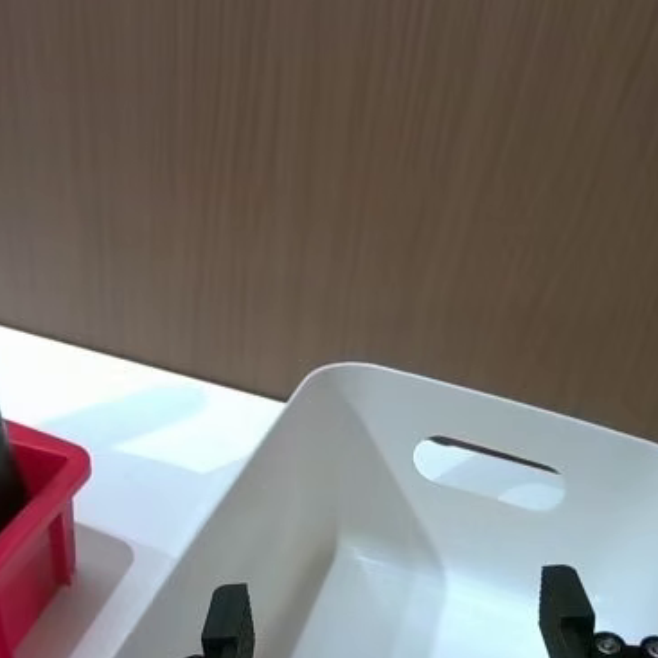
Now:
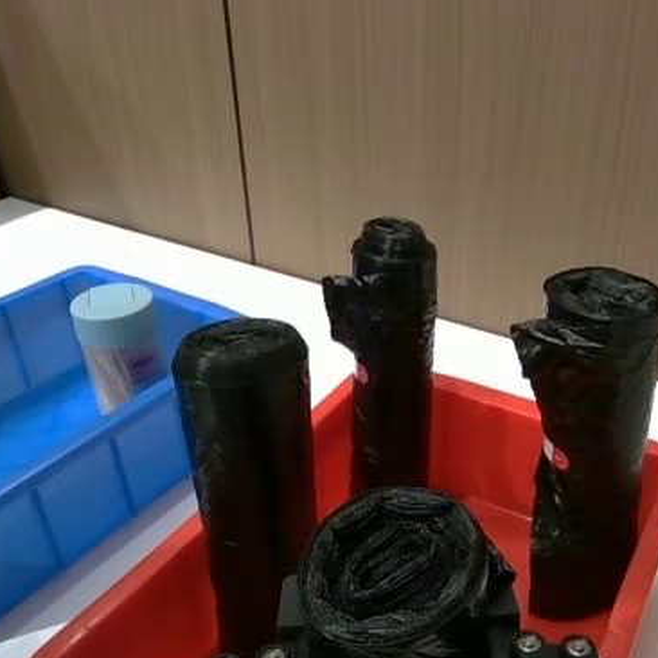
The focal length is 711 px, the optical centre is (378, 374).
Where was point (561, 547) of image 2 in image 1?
out of view
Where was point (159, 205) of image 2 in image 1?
out of view
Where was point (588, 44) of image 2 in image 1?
[44, 26]
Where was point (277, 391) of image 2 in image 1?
out of view
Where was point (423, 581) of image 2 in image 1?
moved
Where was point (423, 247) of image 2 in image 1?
out of view
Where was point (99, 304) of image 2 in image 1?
out of view
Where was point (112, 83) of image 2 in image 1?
out of view
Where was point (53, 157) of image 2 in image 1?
out of view
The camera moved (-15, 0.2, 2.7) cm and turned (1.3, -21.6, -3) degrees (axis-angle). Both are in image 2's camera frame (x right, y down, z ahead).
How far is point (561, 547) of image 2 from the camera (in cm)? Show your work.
Match in image 1: out of view, so can't triangulate
Estimated depth ≈ 31.3 cm
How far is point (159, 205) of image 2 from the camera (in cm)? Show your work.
Match in image 1: out of view, so can't triangulate
Estimated depth ≈ 71.9 cm
